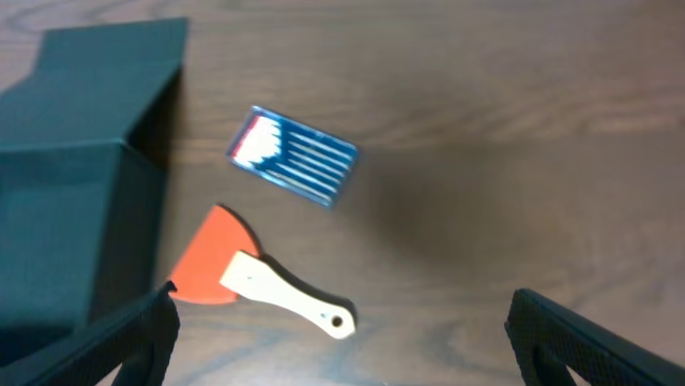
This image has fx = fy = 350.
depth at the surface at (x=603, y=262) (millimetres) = 324
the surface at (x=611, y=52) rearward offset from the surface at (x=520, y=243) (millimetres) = 81
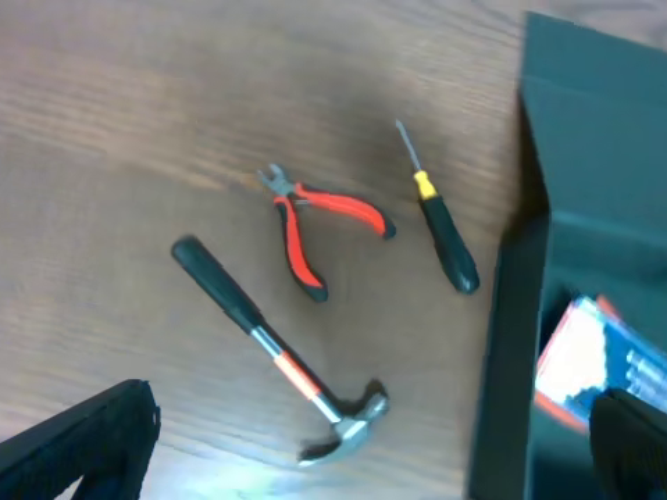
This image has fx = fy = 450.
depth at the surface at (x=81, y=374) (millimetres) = 301
